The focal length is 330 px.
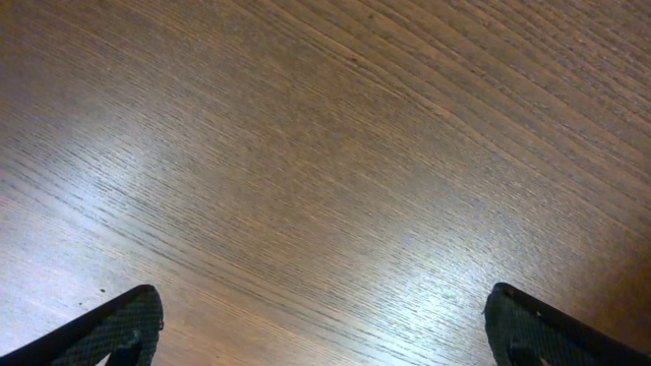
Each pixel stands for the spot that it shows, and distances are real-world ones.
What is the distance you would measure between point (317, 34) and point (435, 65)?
0.06m

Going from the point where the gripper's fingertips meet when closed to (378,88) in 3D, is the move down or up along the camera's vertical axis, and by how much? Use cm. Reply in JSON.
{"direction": "up", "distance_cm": 8.0}

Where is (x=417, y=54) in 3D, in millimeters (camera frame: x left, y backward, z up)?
(-42, -153, 60)

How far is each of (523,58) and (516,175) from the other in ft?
0.19

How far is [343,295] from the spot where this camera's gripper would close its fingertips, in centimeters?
12.8

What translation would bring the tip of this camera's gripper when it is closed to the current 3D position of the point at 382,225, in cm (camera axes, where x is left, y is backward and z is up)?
(-3.3, -9.6, 1.0)

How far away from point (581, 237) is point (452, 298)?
7.9 centimetres

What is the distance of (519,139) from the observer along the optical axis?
16.2 centimetres

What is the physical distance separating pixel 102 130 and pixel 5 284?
17.7cm

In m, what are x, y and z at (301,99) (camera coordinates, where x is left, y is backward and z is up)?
(0.014, -0.169, 0.043)

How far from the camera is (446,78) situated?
0.16 metres

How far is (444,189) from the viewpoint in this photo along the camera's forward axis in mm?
178

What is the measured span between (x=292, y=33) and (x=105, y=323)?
5.39 inches

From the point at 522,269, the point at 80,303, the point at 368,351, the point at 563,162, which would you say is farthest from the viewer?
the point at 80,303

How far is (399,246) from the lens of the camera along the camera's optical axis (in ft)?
0.64

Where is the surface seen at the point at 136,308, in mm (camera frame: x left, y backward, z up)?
(49, -84, -32)

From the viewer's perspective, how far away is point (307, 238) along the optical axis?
203mm

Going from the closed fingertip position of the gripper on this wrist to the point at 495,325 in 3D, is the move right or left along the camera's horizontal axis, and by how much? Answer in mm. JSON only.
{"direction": "right", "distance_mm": 47}

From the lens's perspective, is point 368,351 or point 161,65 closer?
point 161,65

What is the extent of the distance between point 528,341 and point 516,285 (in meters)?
0.14

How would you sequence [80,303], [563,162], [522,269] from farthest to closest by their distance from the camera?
[80,303]
[522,269]
[563,162]

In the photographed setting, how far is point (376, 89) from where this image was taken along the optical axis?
162 millimetres

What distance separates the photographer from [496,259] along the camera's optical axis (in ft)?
0.63

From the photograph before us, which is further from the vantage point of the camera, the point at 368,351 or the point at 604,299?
the point at 368,351

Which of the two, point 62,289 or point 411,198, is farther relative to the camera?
point 62,289

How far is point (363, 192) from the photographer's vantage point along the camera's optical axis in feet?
0.61

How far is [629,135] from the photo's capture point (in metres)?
0.15
